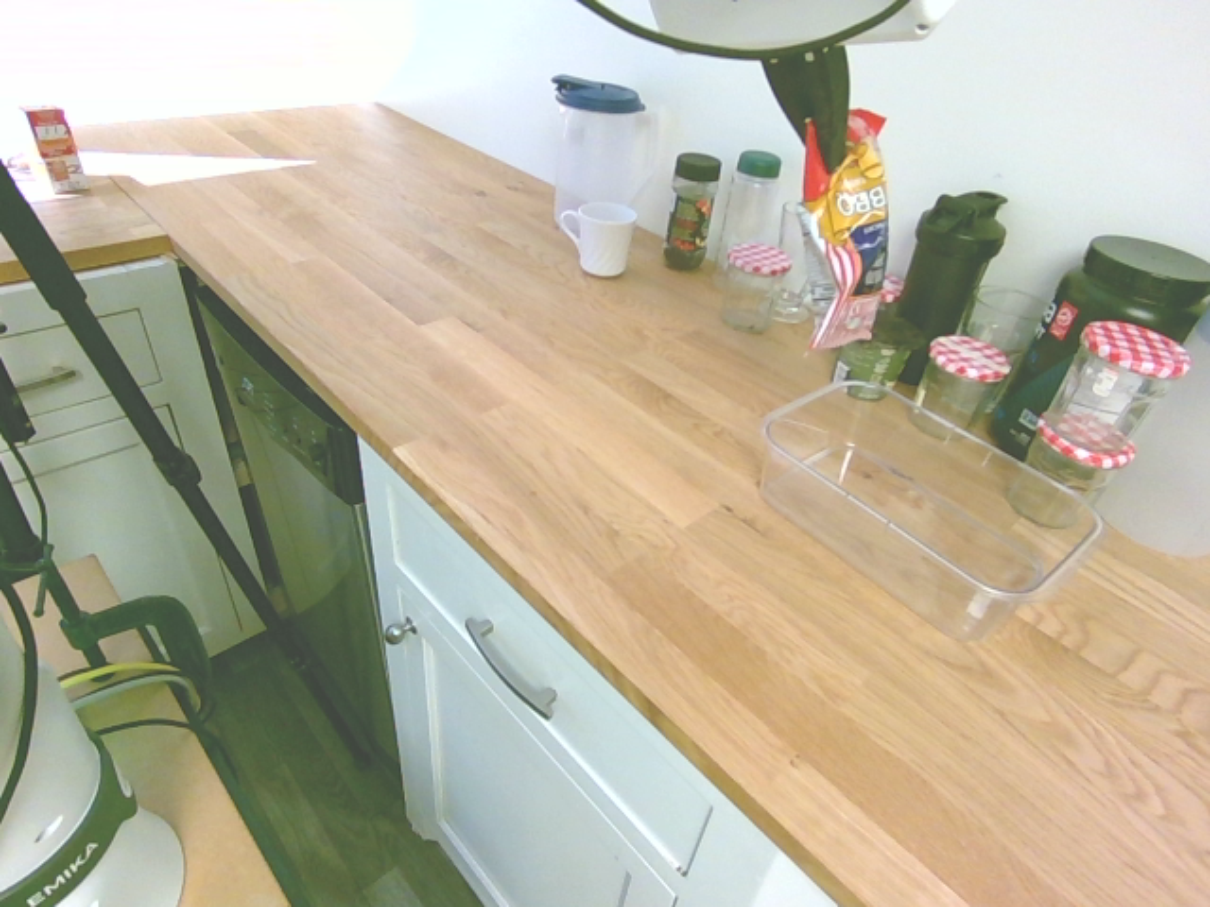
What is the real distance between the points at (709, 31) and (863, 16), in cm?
11.5
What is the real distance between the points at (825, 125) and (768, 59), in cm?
5.6
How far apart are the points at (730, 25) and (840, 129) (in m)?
0.10
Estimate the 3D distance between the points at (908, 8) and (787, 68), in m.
0.10
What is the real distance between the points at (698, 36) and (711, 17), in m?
0.02
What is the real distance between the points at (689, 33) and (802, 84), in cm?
8.6
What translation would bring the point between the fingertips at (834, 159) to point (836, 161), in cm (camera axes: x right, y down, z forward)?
-0.3, 0.6, -1.3
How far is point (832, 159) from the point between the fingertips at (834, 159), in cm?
1.6
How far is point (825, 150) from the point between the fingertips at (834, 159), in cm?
2.0
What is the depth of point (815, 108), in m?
0.48
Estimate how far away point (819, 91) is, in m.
0.47
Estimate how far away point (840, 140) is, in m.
0.50
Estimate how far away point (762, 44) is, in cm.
46.3
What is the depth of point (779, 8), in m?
0.43
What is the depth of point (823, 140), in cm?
50.3
